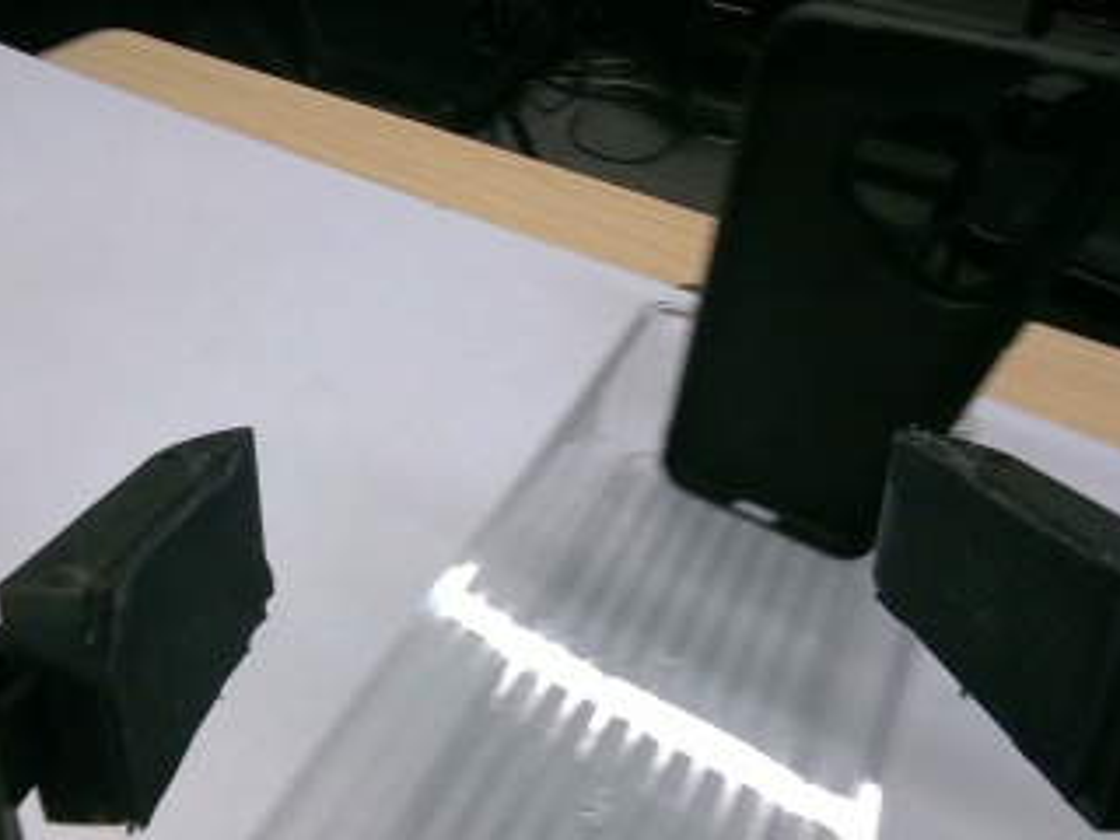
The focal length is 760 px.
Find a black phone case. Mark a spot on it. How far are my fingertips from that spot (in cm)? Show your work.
Where the fingertips would meet: pixel (562, 463), depth ≈ 11.2 cm
Black phone case: pixel (894, 274), depth ≈ 19.4 cm
Ahead = object depth - fingertip depth = 19.4 - 11.2 = 8.2 cm
Right of the fingertips ≈ 9.2 cm
Down from the fingertips ≈ -4.3 cm
Total distance = sqrt(ahead^2 + right^2 + down^2) = sqrt(8.2^2 + 9.2^2 + (-4.3)^2) = 13.1 cm
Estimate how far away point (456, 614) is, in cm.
25.2
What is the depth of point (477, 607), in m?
0.254
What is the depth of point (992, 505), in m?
0.078
